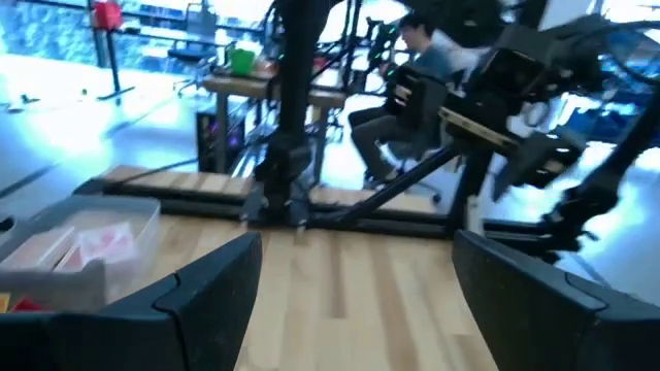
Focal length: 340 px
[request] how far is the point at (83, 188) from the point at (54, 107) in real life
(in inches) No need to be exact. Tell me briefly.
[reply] Going straight from the point at (54, 107) to the point at (83, 188) covers 150 in.
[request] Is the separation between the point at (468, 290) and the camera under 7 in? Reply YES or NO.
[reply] YES.
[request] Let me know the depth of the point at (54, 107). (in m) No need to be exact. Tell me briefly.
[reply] The point at (54, 107) appears at a camera distance of 3.46 m.
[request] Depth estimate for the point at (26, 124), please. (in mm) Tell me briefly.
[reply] The range from the camera to the point at (26, 124) is 2986 mm.
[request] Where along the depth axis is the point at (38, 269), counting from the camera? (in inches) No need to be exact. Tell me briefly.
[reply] The z-distance from the camera to the point at (38, 269) is 16 in.
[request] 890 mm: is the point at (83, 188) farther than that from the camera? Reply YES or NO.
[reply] NO.
